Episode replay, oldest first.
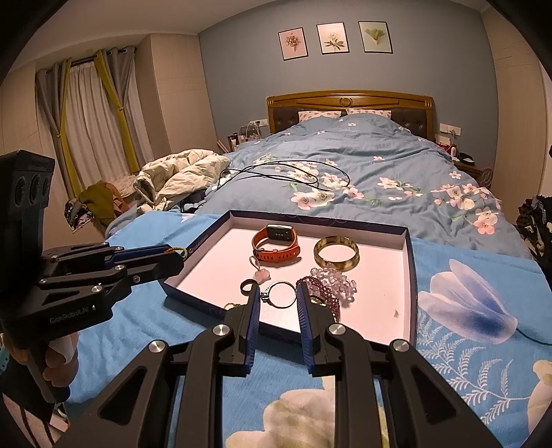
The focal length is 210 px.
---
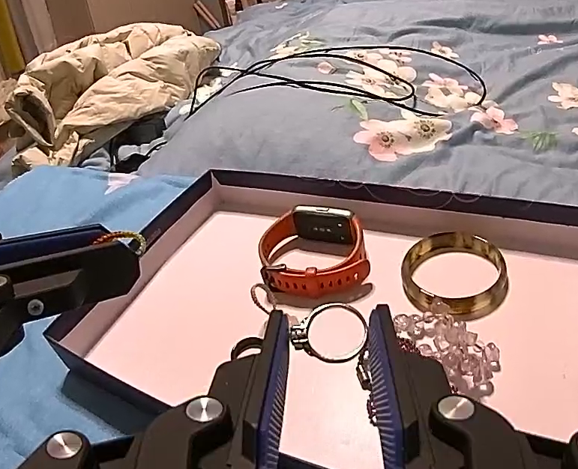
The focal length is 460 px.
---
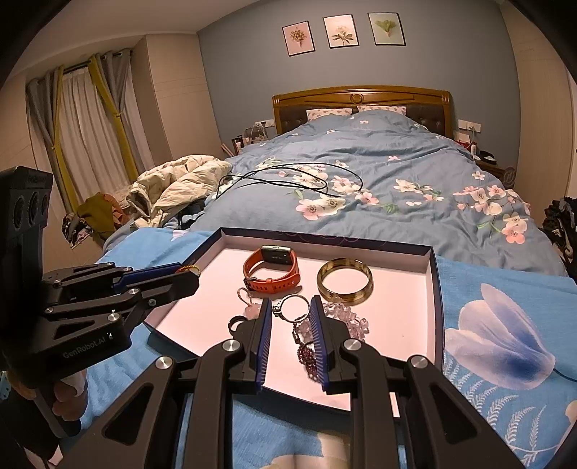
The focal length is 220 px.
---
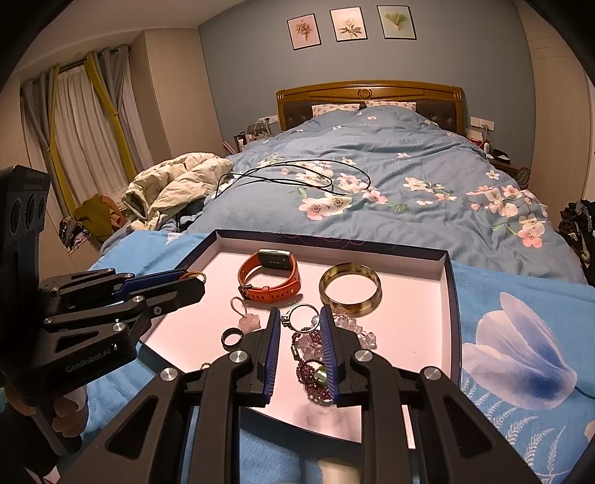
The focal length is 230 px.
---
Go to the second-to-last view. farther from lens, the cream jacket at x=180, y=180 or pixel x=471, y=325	cream jacket at x=180, y=180
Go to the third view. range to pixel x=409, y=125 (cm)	136.6
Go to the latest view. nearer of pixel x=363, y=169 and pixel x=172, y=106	pixel x=363, y=169
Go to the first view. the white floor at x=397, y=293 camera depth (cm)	20.8
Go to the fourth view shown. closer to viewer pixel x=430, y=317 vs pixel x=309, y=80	pixel x=430, y=317
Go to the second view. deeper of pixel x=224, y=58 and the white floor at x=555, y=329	pixel x=224, y=58
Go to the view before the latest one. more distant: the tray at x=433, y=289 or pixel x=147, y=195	pixel x=147, y=195
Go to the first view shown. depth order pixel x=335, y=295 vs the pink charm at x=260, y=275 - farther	pink charm at x=260, y=275
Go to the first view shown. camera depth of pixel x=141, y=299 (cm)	25.3
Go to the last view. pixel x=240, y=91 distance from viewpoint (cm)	205.3
